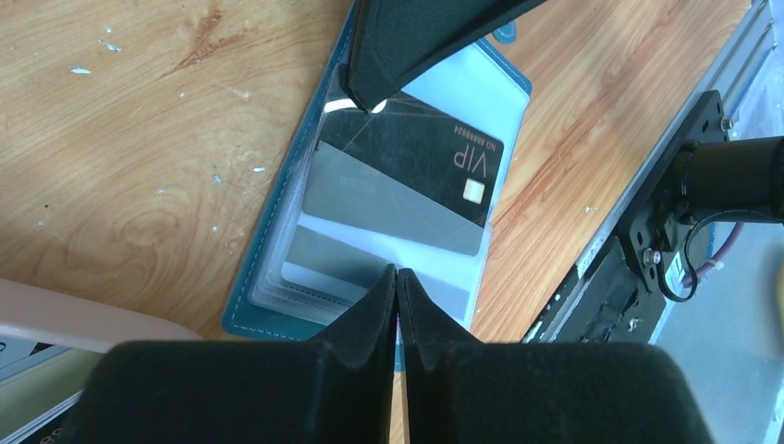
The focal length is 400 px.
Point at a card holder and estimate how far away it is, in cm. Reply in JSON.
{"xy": [385, 193], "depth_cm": 15.2}
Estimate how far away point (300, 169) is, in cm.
14.1
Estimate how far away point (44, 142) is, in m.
0.107
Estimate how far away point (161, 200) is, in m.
0.123
